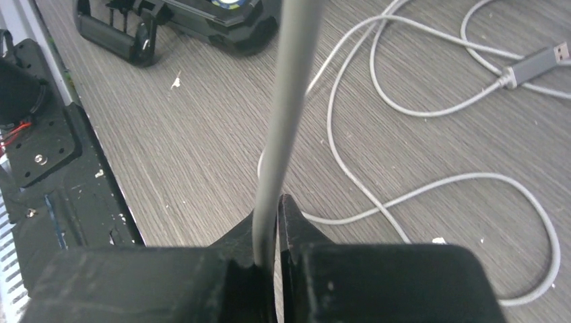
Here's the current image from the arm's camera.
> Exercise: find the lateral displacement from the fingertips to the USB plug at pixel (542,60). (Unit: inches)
Right 7.9in
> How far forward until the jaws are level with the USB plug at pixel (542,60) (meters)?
0.119m
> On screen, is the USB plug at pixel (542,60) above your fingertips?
Yes
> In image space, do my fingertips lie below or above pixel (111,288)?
Above
